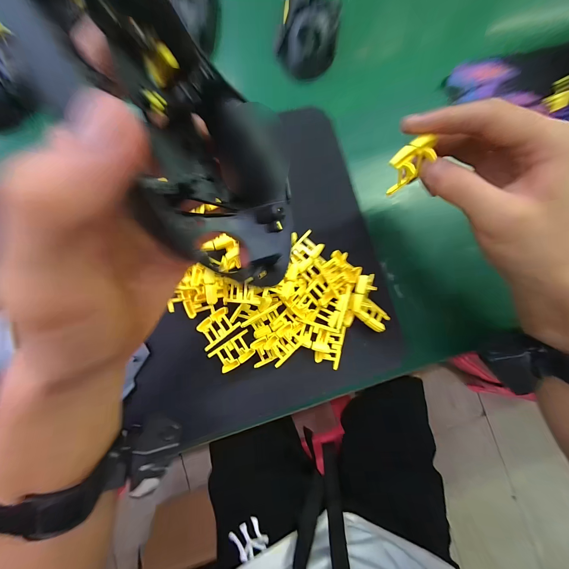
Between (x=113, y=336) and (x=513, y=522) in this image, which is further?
(x=513, y=522)

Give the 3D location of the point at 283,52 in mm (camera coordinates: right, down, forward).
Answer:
(-1, -266, 277)

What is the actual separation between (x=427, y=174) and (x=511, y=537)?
1.643 meters

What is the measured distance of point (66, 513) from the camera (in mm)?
150

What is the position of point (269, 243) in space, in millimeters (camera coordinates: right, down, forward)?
(-8, -21, 124)

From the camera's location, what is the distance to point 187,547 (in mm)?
721

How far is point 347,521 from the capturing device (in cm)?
38.3

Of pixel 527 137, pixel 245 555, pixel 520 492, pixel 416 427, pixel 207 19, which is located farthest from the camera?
pixel 520 492

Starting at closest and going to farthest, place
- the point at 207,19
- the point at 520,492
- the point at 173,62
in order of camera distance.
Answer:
1. the point at 173,62
2. the point at 207,19
3. the point at 520,492

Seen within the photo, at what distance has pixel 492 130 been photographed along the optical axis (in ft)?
0.486

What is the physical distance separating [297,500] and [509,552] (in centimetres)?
136.7

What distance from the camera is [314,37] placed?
26.2 centimetres

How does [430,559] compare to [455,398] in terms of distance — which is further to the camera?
[455,398]

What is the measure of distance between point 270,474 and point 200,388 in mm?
221

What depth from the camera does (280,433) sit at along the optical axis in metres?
0.403

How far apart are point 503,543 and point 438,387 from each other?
0.645 meters

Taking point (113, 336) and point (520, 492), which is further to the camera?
point (520, 492)

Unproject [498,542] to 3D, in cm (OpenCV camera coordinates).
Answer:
(90.9, 109.8, 103.2)

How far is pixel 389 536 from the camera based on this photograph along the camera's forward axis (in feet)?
1.188

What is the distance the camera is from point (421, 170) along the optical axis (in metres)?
0.174

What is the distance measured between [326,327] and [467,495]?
58.73 inches

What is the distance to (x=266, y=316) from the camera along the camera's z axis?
0.772ft

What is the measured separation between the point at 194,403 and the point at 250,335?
103 millimetres
